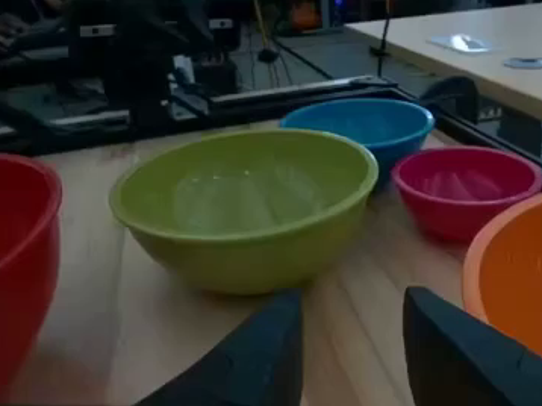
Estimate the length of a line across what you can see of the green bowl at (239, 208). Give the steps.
Physical span: about 16.2 cm
Opposite edges: (114, 212), (362, 212)
Span in the image = 362 - 114 = 248 px
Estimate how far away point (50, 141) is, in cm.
66.8
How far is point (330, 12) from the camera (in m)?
5.256
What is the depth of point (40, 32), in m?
1.162
